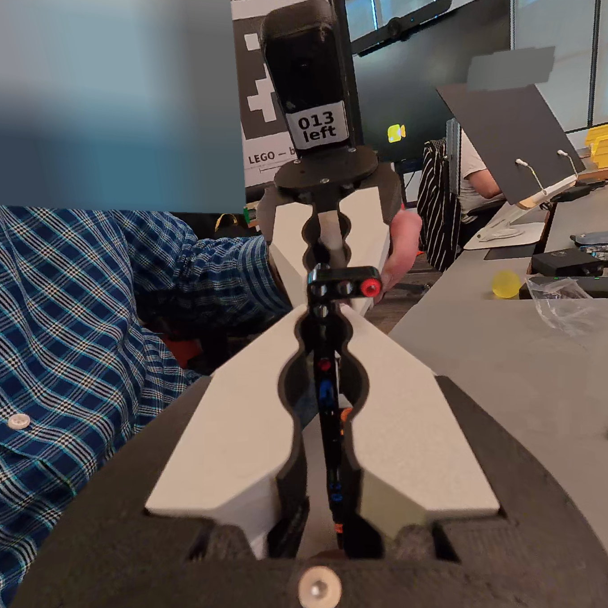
* **range to the surface at column 346, row 380 (mm):** 105
* **depth at the surface at column 395, row 310 (mm):** 2483
* **the surface at column 556, row 235 depth (mm):** 839
* **depth at the surface at column 322, row 503 (mm):** 260
* **the surface at column 270, row 434 camera range (mm):** 75
* **viewer distance to the surface at column 457, row 237 (mm):** 2009
* **the surface at column 299, row 510 camera depth (mm):** 255
* **the surface at column 322, row 503 to the surface at column 346, row 380 dist (mm):** 203
